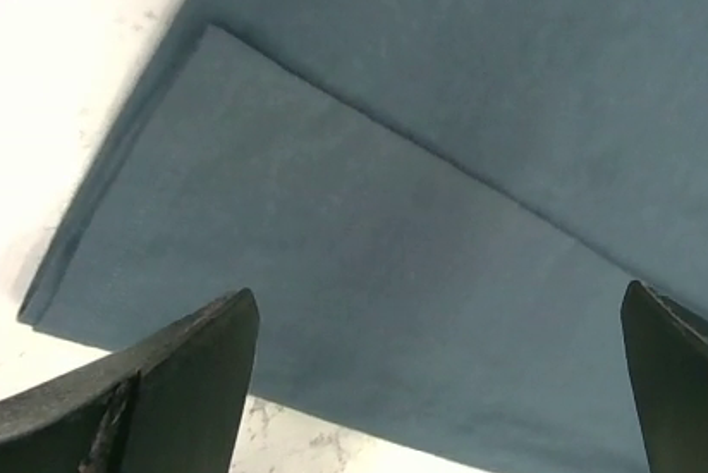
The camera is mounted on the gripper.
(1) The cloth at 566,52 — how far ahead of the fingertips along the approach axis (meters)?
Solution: approximately 0.174 meters
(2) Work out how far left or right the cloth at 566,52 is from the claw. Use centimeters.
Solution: right 5.8 centimeters
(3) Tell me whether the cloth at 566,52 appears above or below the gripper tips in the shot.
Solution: above
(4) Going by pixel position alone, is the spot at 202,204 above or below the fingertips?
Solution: above
